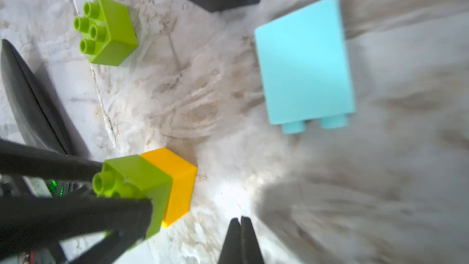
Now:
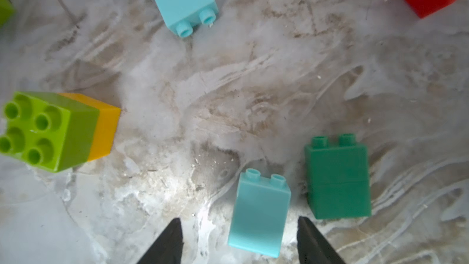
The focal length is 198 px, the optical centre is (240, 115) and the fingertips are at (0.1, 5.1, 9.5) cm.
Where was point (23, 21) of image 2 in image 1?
[142, 56]
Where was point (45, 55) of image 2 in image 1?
[151, 93]
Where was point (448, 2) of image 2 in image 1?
out of view
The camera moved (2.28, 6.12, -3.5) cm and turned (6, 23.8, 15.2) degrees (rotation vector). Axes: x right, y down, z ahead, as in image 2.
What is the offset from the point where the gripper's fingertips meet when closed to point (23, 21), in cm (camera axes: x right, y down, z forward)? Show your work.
In image 1: (142, 56)
Lens distortion: small
Without the rotation = (142, 56) rotated by (-6, -23.8, -15.2) degrees = (-8, 110)
Shift in y = 110 - 21 = 89 px
Pixels from centre = 110 - 115 = -5 px
Depth = (focal length × move down - pixels from centre × move ahead) / shift = (198 × 6.12 - (-5) × (-3.5)) / 89 = (1211.76 - 17.5) / 89 = 1194.26 / 89 = 13.4 cm
Right of the camera ≈ -14.7 cm
Down from the camera ≈ -6.0 cm
From the fingertips = (right, down, depth) - fingertips = (-14.7, -6.0, 13.4) - (0.1, 5.1, 9.5) = (-14.8, -11.1, 3.9) cm
Would the fingertips close on that exact spot? no
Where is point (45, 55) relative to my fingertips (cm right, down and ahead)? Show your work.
In image 1: (151, 93)
Lens distortion: small
Without the rotation = (151, 93) rotated by (-6, -23.8, -15.2) degrees = (20, 156)
Shift in y = 156 - 55 = 101 px
Pixels from centre = 156 - 115 = 41 px
Depth = (focal length × move down - pixels from centre × move ahead) / shift = (198 × 6.12 - 41 × (-3.5)) / 101 = (1211.76 - (-143.5)) / 101 = 1355.26 / 101 = 13.4 cm
Right of the camera ≈ -13.2 cm
Down from the camera ≈ -3.8 cm
From the fingertips = (right, down, depth) - fingertips = (-13.2, -3.8, 13.4) - (0.1, 5.1, 9.5) = (-13.3, -8.9, 3.9) cm
Would the fingertips close on that exact spot? no
